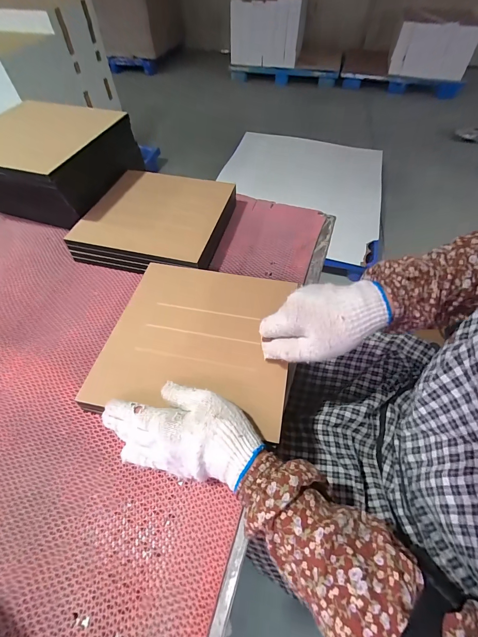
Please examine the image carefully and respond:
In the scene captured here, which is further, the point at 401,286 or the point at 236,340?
the point at 236,340

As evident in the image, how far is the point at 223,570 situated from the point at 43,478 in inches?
8.77

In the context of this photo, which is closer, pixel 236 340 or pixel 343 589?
pixel 343 589

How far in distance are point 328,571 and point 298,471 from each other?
7.2 centimetres

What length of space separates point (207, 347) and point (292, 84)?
94.36 inches

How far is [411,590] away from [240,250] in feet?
1.603

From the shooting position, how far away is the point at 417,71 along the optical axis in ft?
6.602

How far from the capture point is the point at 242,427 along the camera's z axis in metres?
0.304

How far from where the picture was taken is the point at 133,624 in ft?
0.878

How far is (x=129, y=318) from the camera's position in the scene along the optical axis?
42.6 cm

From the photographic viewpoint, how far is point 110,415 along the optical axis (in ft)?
1.089

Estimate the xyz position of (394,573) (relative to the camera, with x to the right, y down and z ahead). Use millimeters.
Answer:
(114, 186, 218)

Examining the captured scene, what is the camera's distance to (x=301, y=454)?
438 mm

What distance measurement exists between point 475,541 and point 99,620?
0.329 metres

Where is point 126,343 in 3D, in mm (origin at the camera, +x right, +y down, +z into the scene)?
(-151, 33, 401)

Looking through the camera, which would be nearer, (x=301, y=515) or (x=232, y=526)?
(x=301, y=515)

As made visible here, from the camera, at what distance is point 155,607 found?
0.904 ft

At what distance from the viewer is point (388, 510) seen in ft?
1.233

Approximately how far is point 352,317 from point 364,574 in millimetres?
211

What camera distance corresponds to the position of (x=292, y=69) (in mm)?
2037

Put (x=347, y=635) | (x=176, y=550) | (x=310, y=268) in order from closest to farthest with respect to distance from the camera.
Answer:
(x=347, y=635), (x=176, y=550), (x=310, y=268)

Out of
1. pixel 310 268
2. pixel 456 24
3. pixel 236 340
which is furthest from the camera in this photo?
pixel 456 24

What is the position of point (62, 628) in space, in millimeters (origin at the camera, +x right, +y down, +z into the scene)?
(-158, 276, 266)
